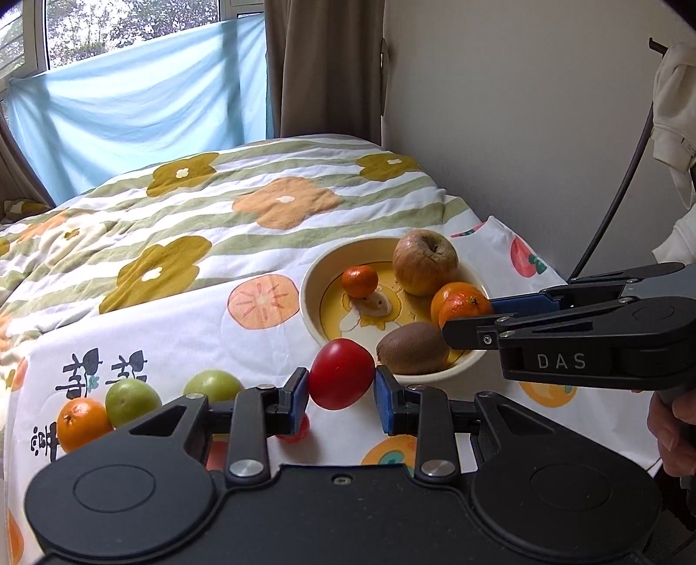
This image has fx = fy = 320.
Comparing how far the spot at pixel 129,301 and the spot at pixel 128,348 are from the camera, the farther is the spot at pixel 129,301.
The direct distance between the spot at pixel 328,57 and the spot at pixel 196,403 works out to 1493 mm.
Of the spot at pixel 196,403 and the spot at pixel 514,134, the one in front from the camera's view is the spot at pixel 196,403.
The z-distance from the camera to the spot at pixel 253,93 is 1251 mm.
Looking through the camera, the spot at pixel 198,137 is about 1271 mm away.
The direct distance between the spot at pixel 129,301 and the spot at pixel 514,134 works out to 1081 mm.
